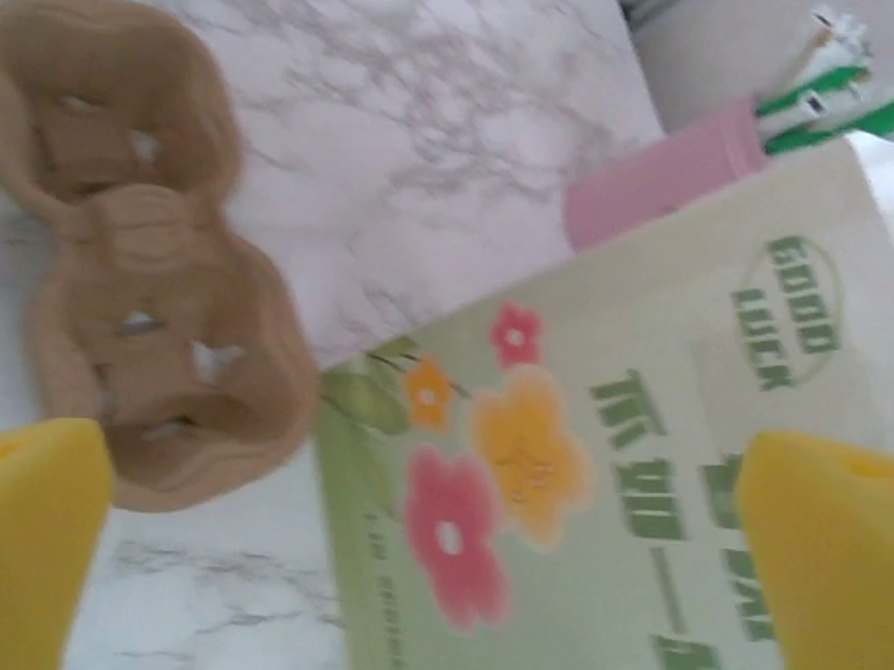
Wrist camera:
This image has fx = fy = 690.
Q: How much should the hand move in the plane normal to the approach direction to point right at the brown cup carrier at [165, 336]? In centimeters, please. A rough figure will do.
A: Left by 12 cm, then down by 11 cm.
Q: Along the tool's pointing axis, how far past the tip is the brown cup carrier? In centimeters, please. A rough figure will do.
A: 17 cm.
